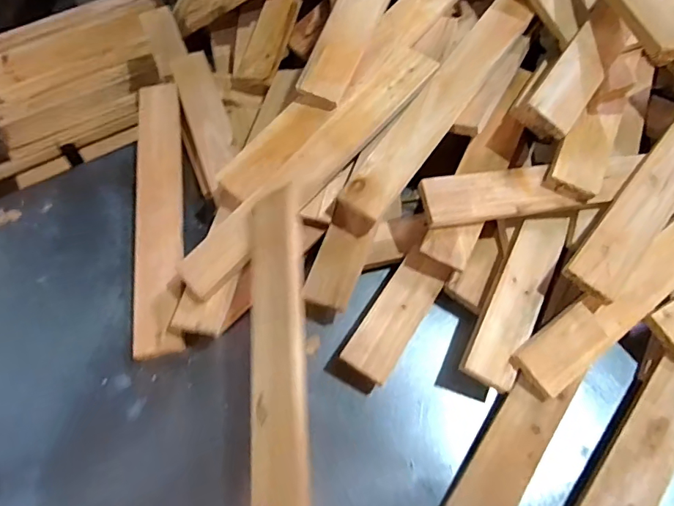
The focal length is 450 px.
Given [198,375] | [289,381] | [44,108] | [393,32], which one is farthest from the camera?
[44,108]

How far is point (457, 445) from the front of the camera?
1.972 feet

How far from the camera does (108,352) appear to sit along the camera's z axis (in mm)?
660

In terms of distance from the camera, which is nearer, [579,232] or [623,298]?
[623,298]

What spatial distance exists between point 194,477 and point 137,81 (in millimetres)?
1006

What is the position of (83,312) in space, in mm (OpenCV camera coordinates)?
(-388, 91, 692)

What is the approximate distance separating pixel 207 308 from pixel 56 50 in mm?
937

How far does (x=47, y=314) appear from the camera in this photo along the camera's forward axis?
687mm

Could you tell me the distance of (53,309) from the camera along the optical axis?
69.2 cm

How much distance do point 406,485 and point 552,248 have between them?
39.4 cm

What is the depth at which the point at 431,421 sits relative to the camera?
24.46 inches

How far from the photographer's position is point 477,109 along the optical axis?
2.302ft

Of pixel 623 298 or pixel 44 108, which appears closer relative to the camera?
pixel 623 298

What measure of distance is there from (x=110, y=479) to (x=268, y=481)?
0.247 metres

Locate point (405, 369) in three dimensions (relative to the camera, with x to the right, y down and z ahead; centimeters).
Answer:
(10.0, 17.1, 66.3)

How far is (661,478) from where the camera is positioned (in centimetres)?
56.5

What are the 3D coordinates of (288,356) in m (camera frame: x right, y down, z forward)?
(-0.055, 0.118, 0.516)

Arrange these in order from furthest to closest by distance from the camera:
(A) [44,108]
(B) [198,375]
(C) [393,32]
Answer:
(A) [44,108] > (C) [393,32] > (B) [198,375]

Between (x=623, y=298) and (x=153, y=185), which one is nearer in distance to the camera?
(x=623, y=298)

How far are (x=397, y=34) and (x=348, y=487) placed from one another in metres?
0.688

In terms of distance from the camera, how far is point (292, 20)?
2.847ft

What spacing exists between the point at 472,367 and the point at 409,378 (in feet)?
0.333

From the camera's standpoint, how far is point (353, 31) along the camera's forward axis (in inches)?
27.00
